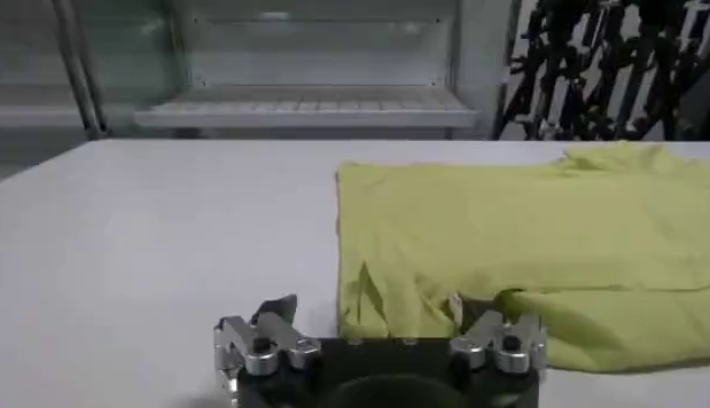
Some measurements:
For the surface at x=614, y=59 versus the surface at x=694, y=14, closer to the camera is the surface at x=614, y=59.
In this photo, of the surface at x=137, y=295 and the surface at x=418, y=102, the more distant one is the surface at x=418, y=102.
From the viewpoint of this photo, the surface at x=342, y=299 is nine inches away.
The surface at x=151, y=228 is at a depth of thirteen inches.
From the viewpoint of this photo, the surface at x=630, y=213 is fourteen inches away.
